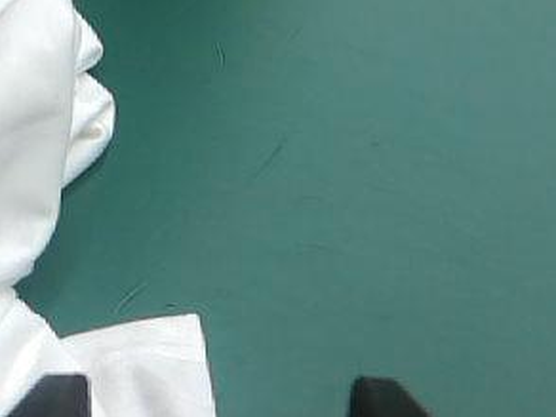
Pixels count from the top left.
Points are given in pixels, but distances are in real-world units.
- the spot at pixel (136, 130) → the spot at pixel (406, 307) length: 0.118 metres
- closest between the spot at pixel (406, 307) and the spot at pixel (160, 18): The spot at pixel (406, 307)
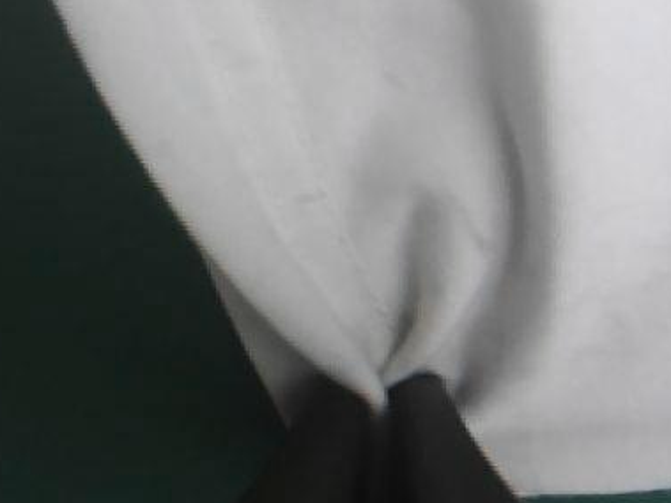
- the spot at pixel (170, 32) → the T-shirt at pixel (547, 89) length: 0.042 metres
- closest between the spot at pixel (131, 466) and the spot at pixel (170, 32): The spot at pixel (170, 32)
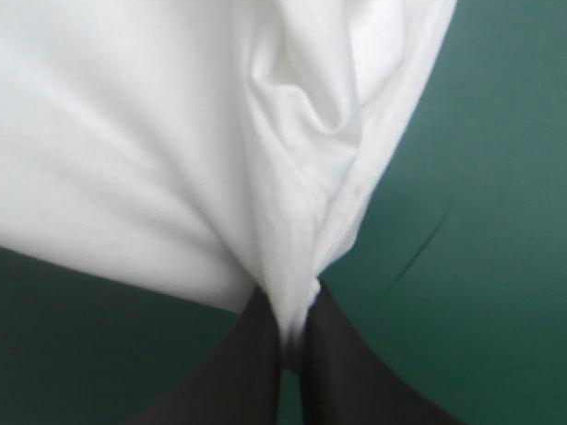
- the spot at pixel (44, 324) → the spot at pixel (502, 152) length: 0.186 metres
